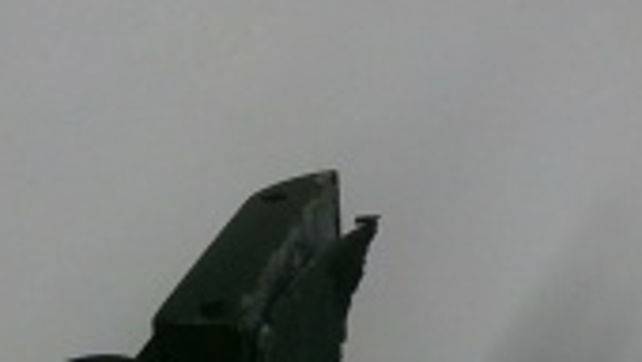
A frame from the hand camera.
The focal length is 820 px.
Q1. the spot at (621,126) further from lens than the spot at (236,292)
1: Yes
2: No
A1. 1

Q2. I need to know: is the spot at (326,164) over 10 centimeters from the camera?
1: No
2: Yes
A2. 2

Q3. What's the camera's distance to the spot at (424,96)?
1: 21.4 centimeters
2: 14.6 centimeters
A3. 1

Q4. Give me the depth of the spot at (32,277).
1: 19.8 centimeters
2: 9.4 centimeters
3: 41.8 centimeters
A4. 1

